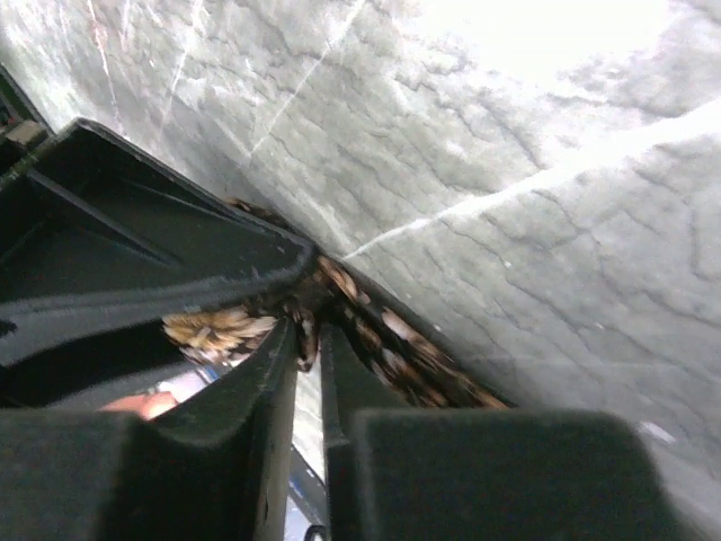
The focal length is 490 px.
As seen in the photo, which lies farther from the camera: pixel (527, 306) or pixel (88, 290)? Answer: pixel (88, 290)
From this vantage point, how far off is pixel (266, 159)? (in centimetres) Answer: roughly 13.8cm
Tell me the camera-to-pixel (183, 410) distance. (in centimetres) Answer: roughly 7.7cm
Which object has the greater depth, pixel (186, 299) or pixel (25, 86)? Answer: pixel (25, 86)
